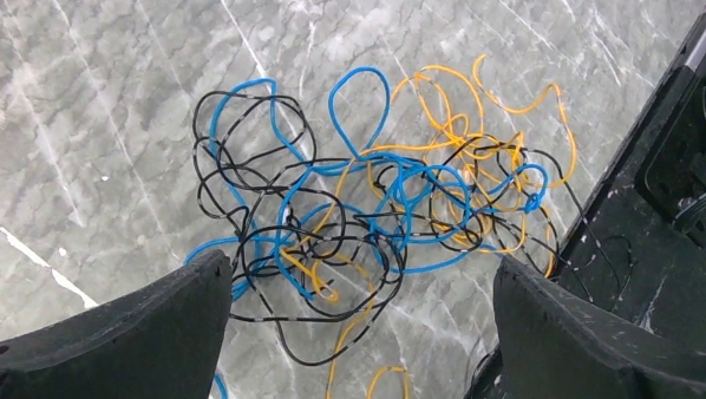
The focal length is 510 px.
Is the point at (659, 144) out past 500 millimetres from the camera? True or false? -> false
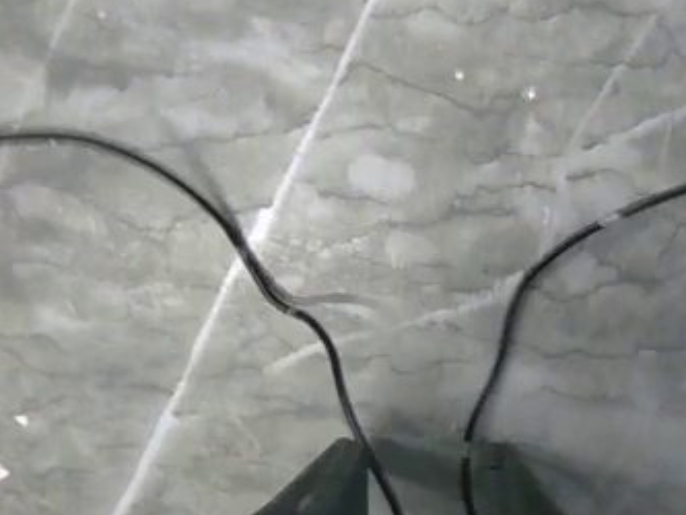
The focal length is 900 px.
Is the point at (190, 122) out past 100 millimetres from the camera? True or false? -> true
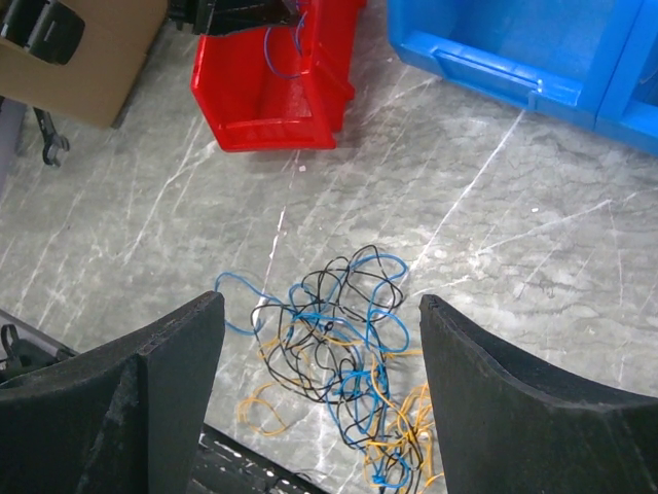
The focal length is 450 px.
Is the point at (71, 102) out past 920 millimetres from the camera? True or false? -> false
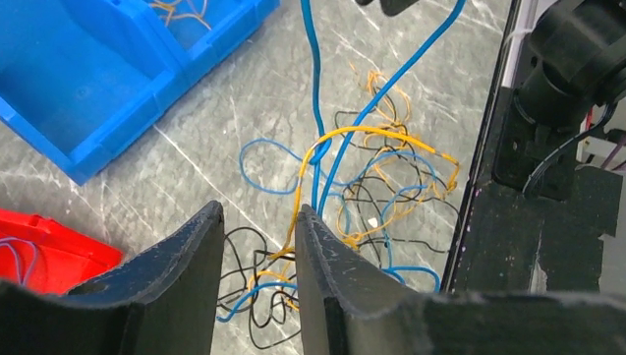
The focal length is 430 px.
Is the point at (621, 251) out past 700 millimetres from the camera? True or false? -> false
